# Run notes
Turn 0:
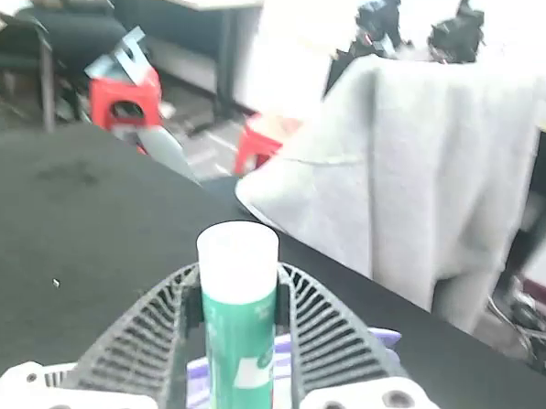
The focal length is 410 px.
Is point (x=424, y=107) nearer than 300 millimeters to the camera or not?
no
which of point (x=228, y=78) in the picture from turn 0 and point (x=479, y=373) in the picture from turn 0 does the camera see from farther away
point (x=228, y=78) in the picture from turn 0
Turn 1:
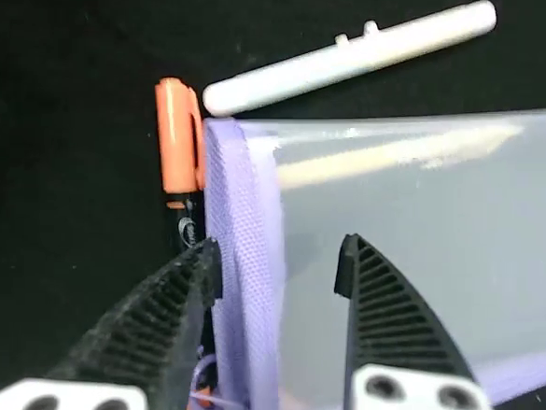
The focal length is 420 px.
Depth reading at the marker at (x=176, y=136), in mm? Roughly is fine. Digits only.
163
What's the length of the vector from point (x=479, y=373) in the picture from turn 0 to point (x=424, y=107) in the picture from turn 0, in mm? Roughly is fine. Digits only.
289
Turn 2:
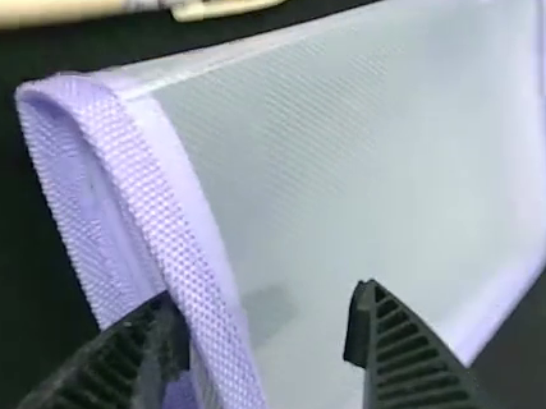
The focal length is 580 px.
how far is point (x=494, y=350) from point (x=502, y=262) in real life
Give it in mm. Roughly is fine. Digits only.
40
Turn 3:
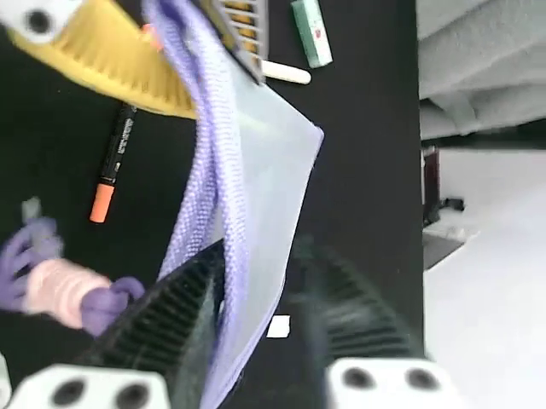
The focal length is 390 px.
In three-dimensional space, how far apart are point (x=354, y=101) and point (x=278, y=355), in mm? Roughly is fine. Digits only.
279
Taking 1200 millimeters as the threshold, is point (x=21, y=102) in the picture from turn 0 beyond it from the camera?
yes
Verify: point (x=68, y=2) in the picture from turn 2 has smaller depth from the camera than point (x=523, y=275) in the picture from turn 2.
yes
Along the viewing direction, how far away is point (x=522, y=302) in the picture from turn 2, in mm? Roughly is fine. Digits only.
275
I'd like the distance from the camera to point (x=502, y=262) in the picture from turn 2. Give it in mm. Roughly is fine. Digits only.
253
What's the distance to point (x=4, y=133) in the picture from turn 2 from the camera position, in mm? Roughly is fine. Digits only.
140
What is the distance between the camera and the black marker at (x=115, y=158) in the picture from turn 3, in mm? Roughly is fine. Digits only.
270
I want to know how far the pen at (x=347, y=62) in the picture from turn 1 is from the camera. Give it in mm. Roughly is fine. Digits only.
183
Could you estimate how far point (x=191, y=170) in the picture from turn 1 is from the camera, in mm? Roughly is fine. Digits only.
166
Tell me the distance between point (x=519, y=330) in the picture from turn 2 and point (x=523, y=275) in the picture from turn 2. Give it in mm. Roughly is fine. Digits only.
26
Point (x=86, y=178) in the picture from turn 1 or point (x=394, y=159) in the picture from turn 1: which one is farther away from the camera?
point (x=394, y=159) in the picture from turn 1
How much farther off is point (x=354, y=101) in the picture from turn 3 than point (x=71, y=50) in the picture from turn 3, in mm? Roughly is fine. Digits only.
319
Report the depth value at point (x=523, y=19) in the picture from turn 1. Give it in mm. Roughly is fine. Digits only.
220
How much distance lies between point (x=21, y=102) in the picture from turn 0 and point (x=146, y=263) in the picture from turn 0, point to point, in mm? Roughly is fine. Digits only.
2030
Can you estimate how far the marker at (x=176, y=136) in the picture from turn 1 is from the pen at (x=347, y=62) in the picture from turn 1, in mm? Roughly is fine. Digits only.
80
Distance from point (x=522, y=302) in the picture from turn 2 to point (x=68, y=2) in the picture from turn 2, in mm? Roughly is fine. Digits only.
231
